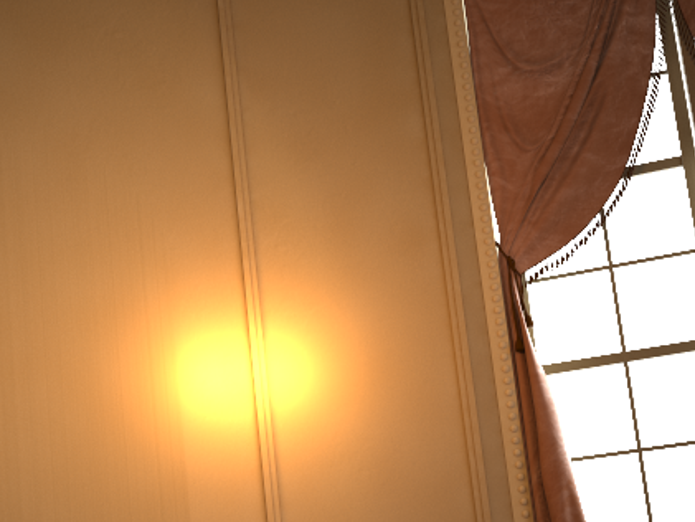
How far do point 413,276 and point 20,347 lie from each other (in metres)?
1.30

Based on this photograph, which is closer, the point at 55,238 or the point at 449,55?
the point at 55,238

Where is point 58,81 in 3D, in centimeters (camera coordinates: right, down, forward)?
(-97, -60, 488)

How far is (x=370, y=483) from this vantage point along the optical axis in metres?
4.65

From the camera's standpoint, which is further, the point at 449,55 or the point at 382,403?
the point at 449,55

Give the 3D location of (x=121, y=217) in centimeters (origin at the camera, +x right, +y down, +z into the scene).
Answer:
(-75, -14, 479)

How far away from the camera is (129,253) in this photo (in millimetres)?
4763

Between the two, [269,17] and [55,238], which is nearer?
[55,238]

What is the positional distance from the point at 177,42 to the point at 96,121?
407 mm

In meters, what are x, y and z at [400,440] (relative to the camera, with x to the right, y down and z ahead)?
(0.17, 0.57, 4.69)

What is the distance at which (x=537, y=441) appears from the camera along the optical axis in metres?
4.61

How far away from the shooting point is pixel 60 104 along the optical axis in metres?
4.86

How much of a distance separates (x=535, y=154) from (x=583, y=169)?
164mm

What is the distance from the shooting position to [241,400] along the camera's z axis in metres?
4.69

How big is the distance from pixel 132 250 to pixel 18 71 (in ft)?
2.35

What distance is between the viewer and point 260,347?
473cm

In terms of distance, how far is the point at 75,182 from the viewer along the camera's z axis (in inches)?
189

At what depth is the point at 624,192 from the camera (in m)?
5.04

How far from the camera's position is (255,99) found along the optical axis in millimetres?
5000

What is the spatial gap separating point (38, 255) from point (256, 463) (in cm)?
97

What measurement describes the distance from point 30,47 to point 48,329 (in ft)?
3.22
